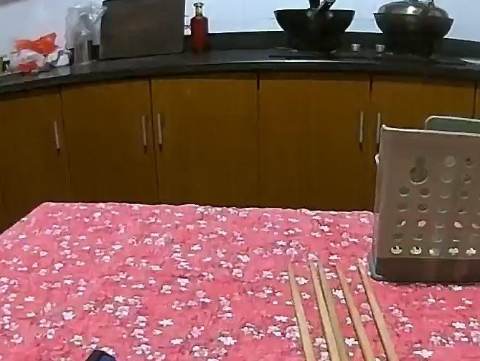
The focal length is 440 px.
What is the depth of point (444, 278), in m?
0.406
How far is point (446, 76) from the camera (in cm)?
142.0
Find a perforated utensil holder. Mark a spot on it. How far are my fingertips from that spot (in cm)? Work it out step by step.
Where the fingertips would meet: at (305, 340), depth: about 13.1 cm
Perforated utensil holder: at (448, 181), depth: about 36.5 cm
Ahead = object depth - fingertip depth = 36.5 - 13.1 = 23.4 cm
Right of the fingertips: about 12.2 cm
Down from the fingertips: about -7.2 cm
Distance = sqrt(ahead^2 + right^2 + down^2) = sqrt(23.4^2 + 12.2^2 + (-7.2)^2) = 27.4 cm
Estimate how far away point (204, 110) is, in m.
1.460
